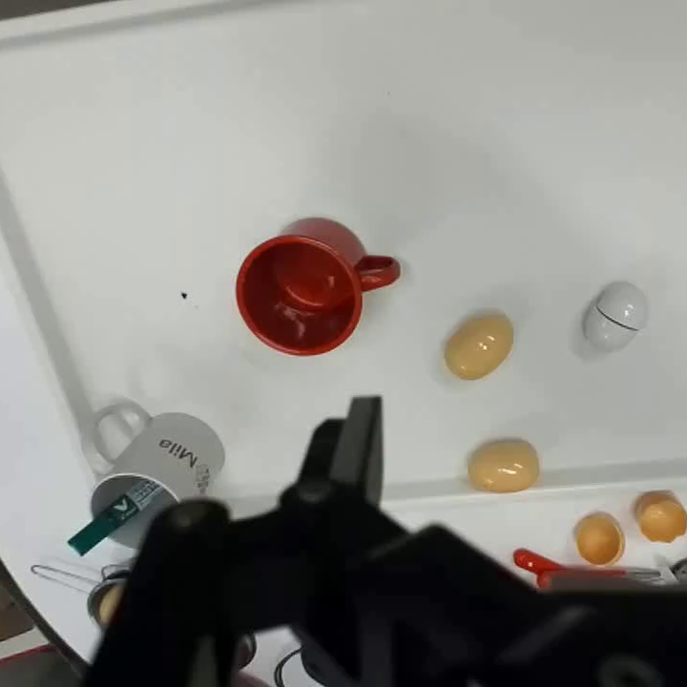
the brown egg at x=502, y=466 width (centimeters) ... 6.3
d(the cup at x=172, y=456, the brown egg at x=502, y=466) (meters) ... 0.285
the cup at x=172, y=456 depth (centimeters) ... 60.0
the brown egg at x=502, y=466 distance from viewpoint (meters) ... 0.615
